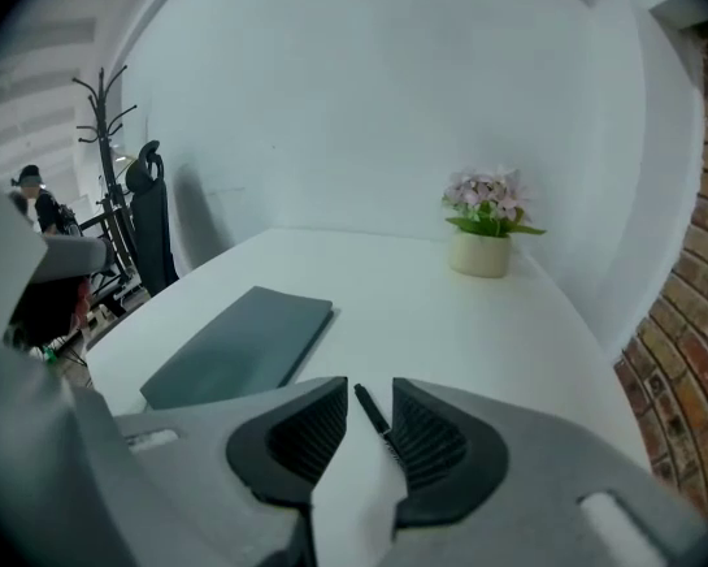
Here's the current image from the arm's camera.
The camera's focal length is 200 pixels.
Along the camera's viewing axis, the pen @ (377, 420) is 148 mm out.
The 3D distance between the pen @ (377, 420) and the notebook @ (244, 342) comes to 183 mm.
The small flower pot @ (485, 243) lies at roughly 304 mm from the camera.
Looking through the camera, the surface at (352, 154) is about 449 mm away.
